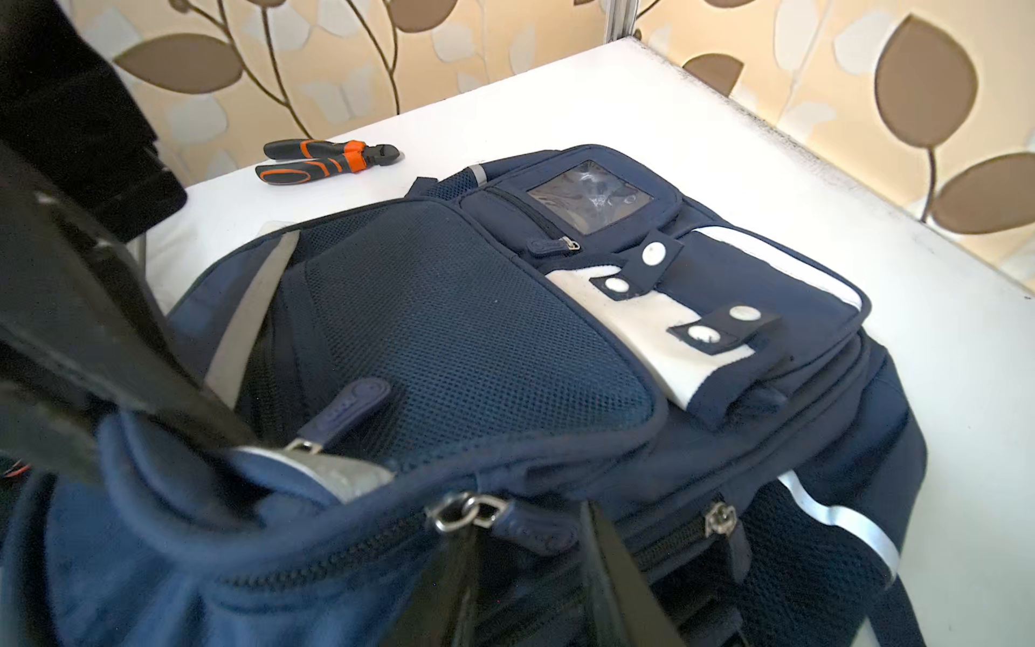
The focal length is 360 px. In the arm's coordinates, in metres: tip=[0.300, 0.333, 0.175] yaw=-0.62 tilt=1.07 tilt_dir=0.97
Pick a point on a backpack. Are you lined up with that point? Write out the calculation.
Backpack: at (504, 346)
Where the gripper would land if lowered vertically: (524, 528)
Offset right in the image ≈ -0.010 m
Offset up in the image ≈ 0.069 m
Image right, in the arm's axes = (cos(yaw), sin(yaw)) = (cos(-0.62), sin(-0.62)) = (0.814, -0.581)
Image up, in the arm's axes = (-sin(yaw), cos(yaw)) = (0.581, 0.814)
Move = offset right · image right + offset up · image up = -0.010 · (0.814, -0.581) + 0.069 · (0.581, 0.814) = (0.032, 0.062) m
Target = tip + move = (0.300, 0.333) + (0.032, 0.062) = (0.332, 0.395) m
Distance to move = √(0.032² + 0.062²) = 0.070 m
Lined up (within 0.02 m)? 0.070 ≥ 0.02, so no
